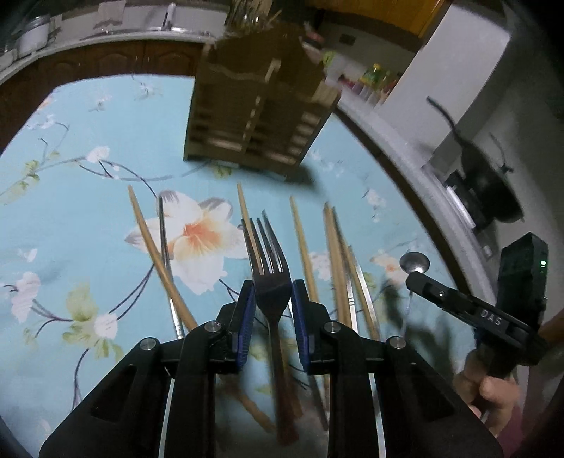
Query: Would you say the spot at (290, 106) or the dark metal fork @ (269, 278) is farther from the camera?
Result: the spot at (290, 106)
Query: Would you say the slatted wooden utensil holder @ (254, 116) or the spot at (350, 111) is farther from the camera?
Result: the spot at (350, 111)
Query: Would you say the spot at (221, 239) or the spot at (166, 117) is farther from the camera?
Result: the spot at (166, 117)
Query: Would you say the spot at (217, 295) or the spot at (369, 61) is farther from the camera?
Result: the spot at (369, 61)
